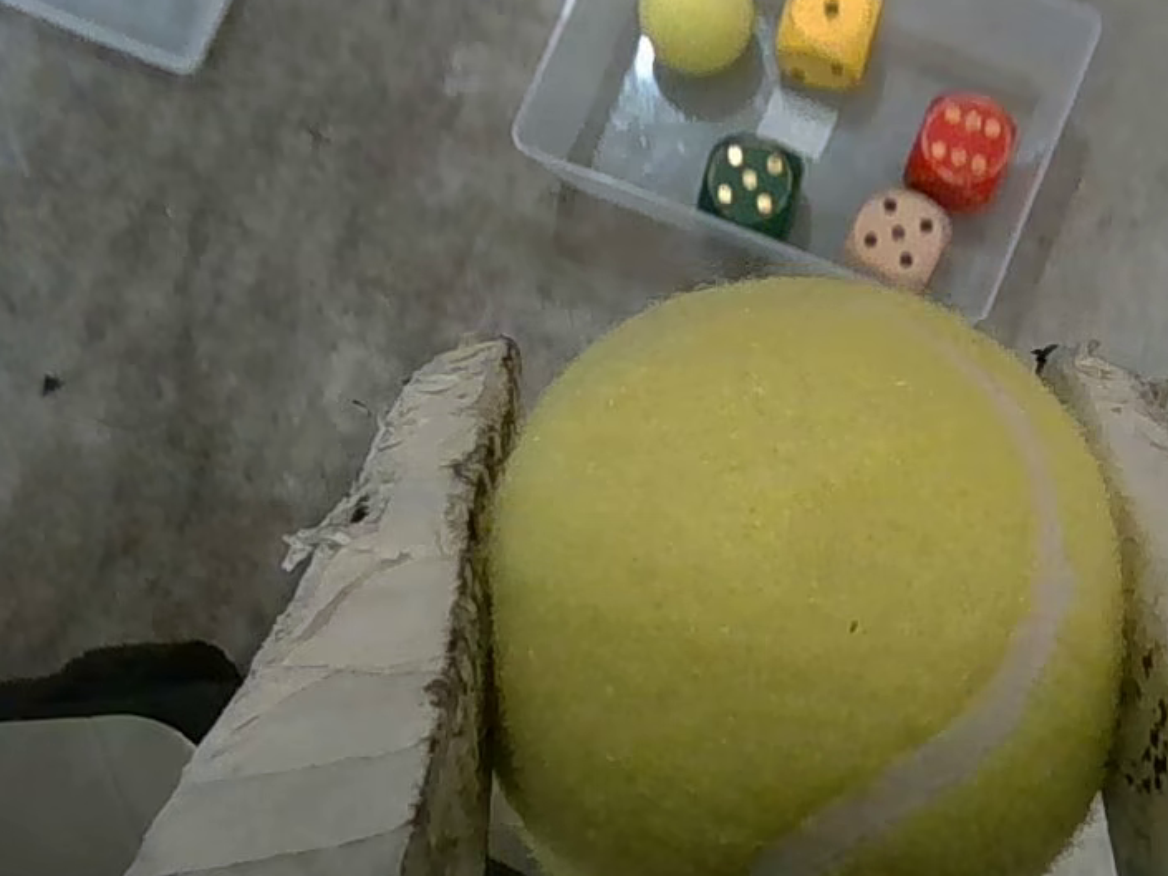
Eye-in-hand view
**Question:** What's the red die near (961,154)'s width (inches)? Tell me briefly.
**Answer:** Width-wise, the red die near (961,154) comes in at 1.9 in.

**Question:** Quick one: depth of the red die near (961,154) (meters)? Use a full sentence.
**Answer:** The estimated depth of the red die near (961,154) from the camera is 0.564 m.

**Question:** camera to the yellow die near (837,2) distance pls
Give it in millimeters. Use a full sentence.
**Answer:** The z-distance from the camera to the yellow die near (837,2) is 573 mm.

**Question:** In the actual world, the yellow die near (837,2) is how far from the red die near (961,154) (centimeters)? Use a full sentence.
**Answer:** The yellow die near (837,2) and the red die near (961,154) sit about 10.7 cm from each other.

